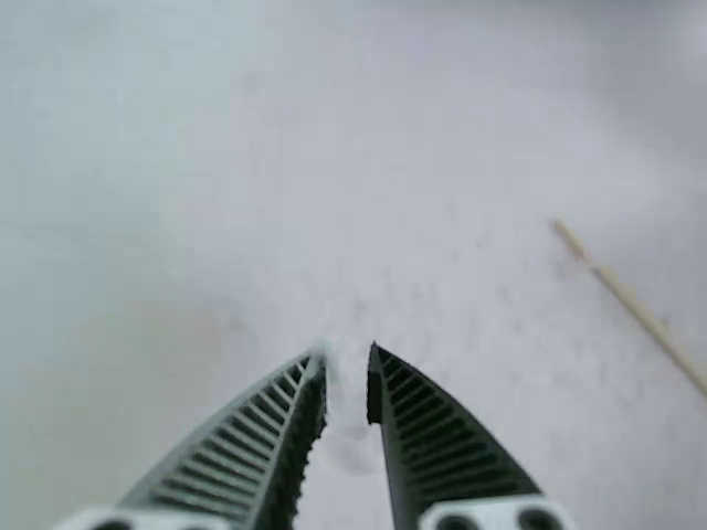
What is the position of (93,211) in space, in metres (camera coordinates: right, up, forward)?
(-0.174, 0.036, 0.333)

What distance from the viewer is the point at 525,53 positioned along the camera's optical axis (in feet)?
1.17

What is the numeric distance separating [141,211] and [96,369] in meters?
0.10

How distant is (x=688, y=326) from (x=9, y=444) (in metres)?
0.37

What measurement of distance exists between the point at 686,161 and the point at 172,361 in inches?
12.94

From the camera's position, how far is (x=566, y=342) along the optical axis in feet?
0.87

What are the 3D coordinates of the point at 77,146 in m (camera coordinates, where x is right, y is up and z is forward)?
(-0.199, 0.086, 0.360)

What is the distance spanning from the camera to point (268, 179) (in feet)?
1.09

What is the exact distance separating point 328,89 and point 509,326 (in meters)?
0.21

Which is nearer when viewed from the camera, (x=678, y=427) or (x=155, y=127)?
(x=678, y=427)

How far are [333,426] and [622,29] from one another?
0.34 meters

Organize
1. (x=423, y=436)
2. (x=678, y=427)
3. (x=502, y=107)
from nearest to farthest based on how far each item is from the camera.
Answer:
1. (x=423, y=436)
2. (x=678, y=427)
3. (x=502, y=107)

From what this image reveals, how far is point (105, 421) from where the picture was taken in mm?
272

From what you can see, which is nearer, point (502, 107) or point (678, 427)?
point (678, 427)

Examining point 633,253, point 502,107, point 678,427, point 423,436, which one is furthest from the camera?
point 502,107

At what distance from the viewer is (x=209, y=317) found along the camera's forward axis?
0.29 metres

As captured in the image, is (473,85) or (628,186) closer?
(628,186)

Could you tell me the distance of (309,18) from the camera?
394 mm

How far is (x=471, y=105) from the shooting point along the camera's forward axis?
1.119ft

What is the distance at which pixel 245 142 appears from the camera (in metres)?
0.35

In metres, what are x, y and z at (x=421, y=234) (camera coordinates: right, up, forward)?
(0.041, 0.019, 0.302)

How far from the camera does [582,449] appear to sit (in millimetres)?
244

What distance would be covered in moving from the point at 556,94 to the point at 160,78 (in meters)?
0.29
